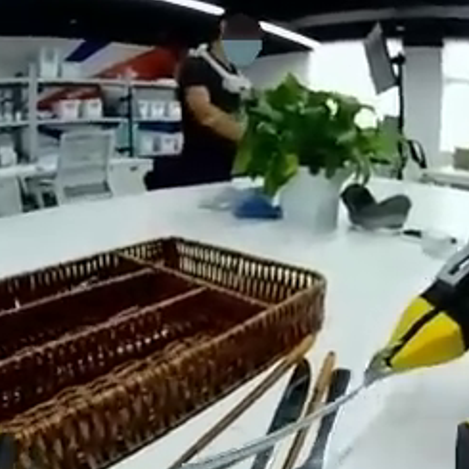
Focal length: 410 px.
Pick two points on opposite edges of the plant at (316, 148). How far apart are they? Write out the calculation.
True span ≈ 26.9 cm
Edges: (248, 123), (372, 169)
Span in pixels = √((372 − 248)² + (169 − 123)²) = 132 px
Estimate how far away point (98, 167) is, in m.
2.721
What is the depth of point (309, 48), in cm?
524.5
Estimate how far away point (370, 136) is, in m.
0.750
